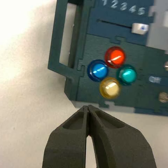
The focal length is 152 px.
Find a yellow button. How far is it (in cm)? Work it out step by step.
Location: (110, 88)
Opposite edges: (99, 88), (120, 88)
Apparent span = 120 - 99 = 21 px
Actual span ~ 3.3 cm
Depth = focal length * actual span / apparent span = 152 * 3.3 / 21 = 23.9 cm
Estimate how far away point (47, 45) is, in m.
0.30
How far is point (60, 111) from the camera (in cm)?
31.4
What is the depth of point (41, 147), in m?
0.32
